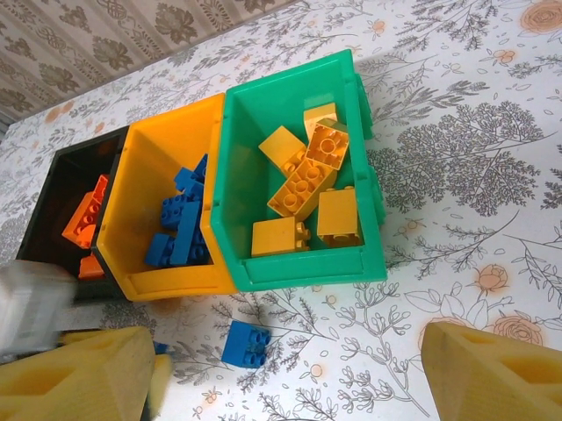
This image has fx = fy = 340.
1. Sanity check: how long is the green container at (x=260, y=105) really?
7.2 inches
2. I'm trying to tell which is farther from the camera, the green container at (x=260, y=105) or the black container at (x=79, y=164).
The black container
